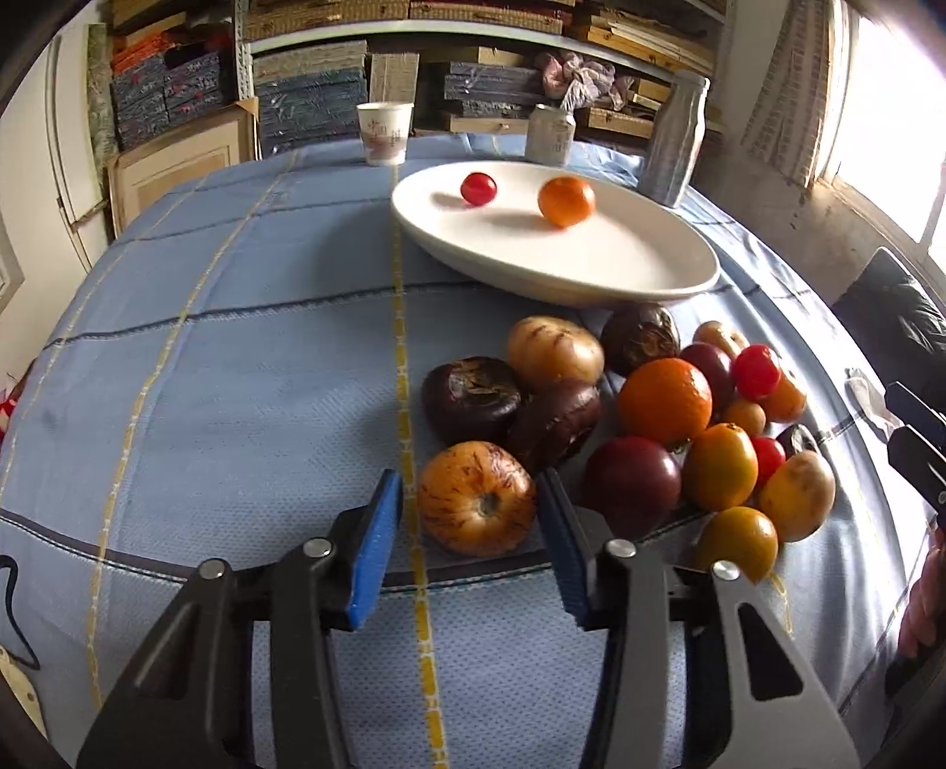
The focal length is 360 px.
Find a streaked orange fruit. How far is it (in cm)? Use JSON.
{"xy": [473, 500], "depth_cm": 11.0}
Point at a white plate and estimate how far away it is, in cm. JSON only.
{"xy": [651, 278], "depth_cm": 24.0}
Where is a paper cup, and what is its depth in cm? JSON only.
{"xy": [385, 133], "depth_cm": 35.9}
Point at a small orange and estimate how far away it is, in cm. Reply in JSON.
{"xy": [566, 202], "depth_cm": 25.7}
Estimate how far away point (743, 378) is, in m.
0.15
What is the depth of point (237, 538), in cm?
11.4
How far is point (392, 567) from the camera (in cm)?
11.7
